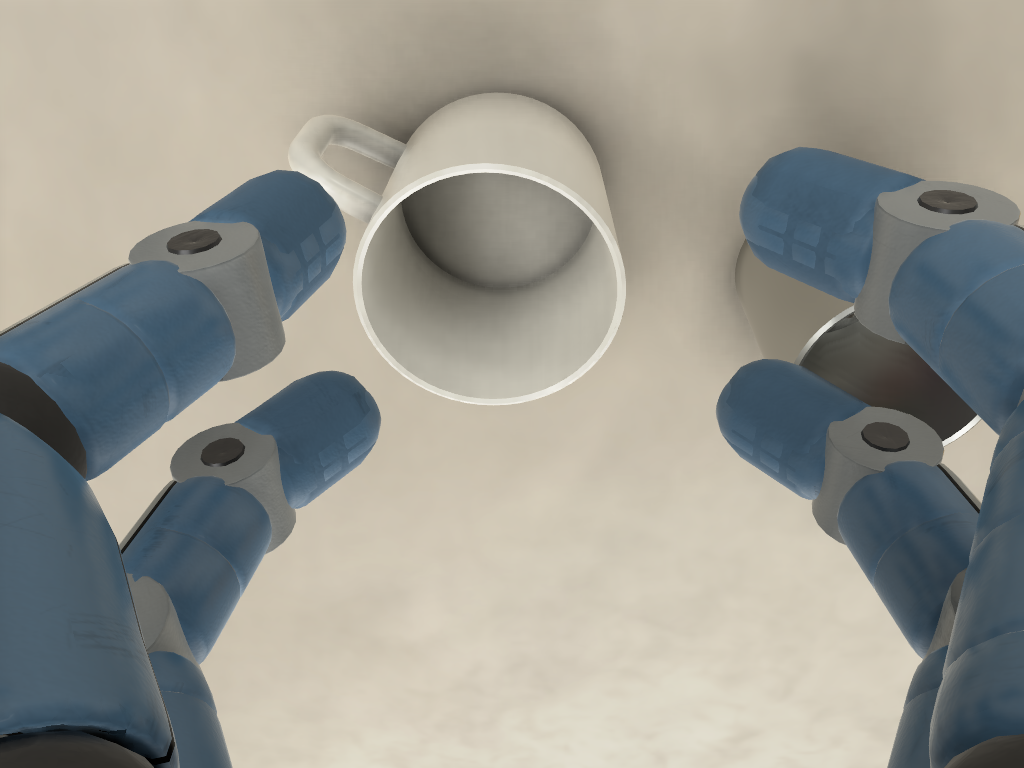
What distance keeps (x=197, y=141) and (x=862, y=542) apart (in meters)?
0.33

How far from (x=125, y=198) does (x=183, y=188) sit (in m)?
0.03

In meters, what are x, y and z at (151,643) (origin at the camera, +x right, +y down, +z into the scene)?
(-0.043, 0.031, 0.097)

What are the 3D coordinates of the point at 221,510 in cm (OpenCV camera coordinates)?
(-4.2, 1.8, 11.7)

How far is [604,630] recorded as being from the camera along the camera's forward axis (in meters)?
0.53

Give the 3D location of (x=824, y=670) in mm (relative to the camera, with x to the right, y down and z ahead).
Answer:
(211, 193, 550)

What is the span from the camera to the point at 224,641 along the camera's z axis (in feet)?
1.80

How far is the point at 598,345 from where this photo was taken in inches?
11.79

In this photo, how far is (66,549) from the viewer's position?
0.201 feet

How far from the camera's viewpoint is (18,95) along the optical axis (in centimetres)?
34.3

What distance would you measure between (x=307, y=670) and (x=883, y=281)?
542 millimetres

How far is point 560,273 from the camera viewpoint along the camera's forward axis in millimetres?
372

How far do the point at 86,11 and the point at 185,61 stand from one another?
4.0 centimetres

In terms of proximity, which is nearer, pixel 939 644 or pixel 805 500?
pixel 939 644

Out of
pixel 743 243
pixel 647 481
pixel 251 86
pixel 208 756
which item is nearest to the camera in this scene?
pixel 208 756

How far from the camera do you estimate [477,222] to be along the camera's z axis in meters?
0.36

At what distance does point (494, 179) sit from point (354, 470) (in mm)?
191

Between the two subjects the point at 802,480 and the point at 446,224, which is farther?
the point at 446,224

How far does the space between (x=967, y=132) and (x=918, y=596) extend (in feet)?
1.01

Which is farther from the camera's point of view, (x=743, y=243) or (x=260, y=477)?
(x=743, y=243)

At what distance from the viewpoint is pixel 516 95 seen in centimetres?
33.1

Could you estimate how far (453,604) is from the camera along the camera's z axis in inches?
20.51

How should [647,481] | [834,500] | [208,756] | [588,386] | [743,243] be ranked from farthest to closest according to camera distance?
[647,481], [588,386], [743,243], [834,500], [208,756]
